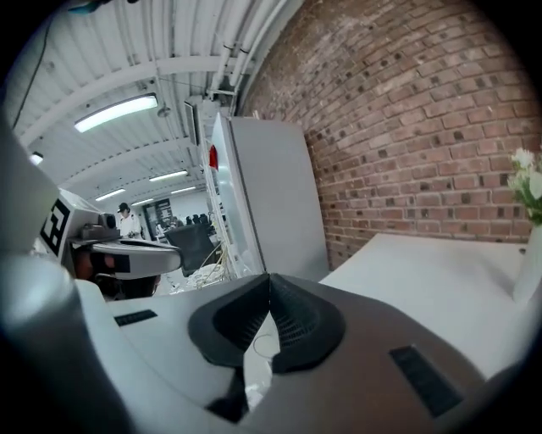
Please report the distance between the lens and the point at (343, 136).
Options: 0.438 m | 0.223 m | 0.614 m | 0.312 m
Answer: 0.614 m
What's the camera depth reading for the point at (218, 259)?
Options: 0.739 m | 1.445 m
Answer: 1.445 m
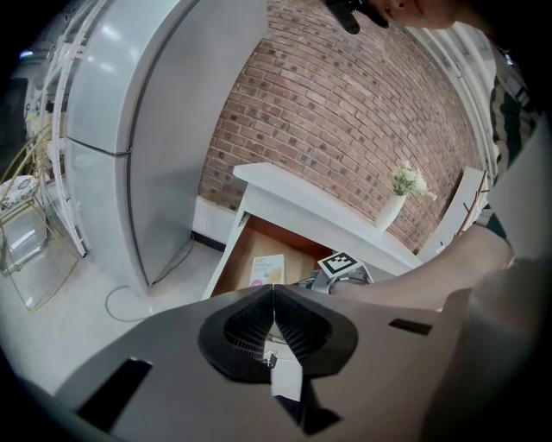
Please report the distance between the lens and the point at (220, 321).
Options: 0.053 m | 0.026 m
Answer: 0.053 m
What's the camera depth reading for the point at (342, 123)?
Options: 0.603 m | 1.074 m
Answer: 0.603 m
